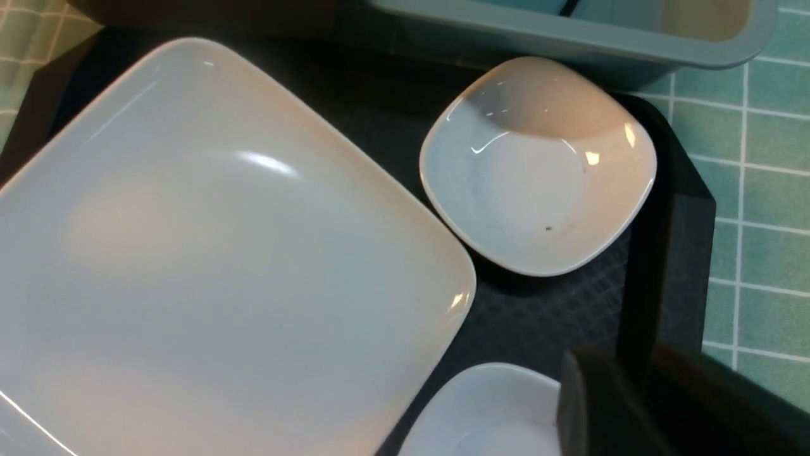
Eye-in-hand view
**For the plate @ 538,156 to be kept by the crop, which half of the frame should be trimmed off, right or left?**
left

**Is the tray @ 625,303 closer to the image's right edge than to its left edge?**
yes

